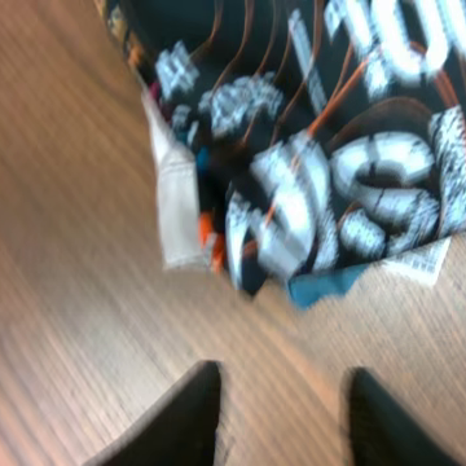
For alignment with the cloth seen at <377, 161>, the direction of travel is right.
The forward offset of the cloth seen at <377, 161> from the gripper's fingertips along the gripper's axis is 7 centimetres.
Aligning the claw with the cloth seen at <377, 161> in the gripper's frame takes 3 centimetres to the right and 3 centimetres up.
